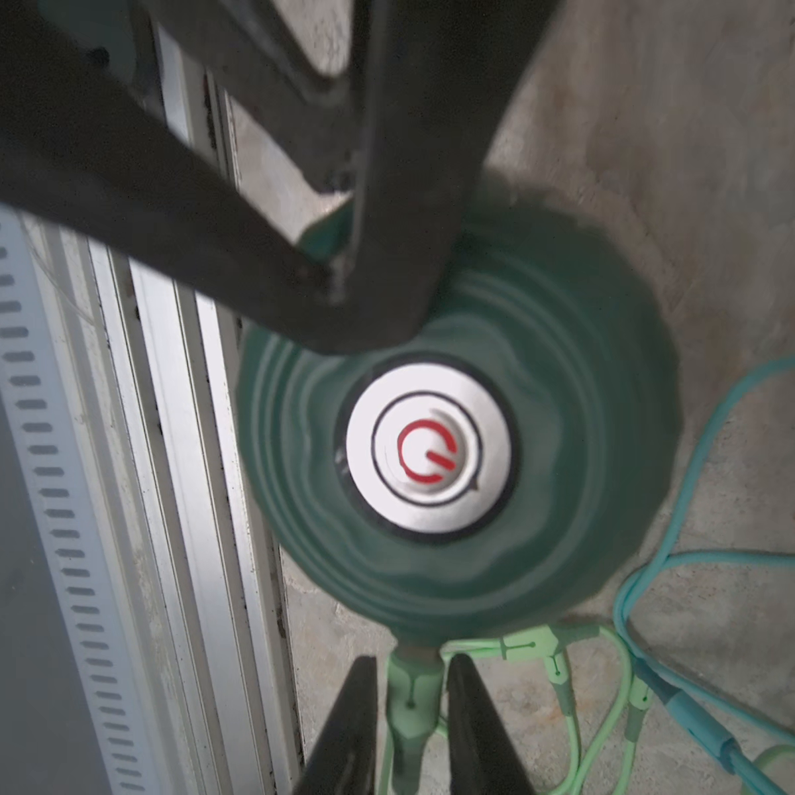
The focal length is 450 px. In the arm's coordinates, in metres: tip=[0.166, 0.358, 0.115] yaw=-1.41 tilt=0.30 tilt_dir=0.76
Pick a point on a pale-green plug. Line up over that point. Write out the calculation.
Pale-green plug: pixel (412, 694)
Spot straight below the gripper: (412, 676)
Error right in the picture ≈ 0.003 m
Error up in the picture ≈ 0.007 m (measured parallel to the ground, though from here the point appears below the landing spot)
Picture right, in the arm's axes = (cos(yaw), sin(yaw)) = (cos(-1.41), sin(-1.41)) = (0.160, -0.987)
Picture up, in the arm's axes = (-sin(yaw), cos(yaw)) = (0.987, 0.160)
Move = error right × picture right + error up × picture up = 0.003 × (0.160, -0.987) + 0.007 × (0.987, 0.160) = (0.007, -0.002) m
Goal = tip + move = (0.166, 0.358) + (0.007, -0.002) = (0.173, 0.356) m
Length of the move = √(0.007² + (-0.002)²) = 0.007 m
Lined up before moving (within 0.02 m)? 0.007 < 0.02, so yes
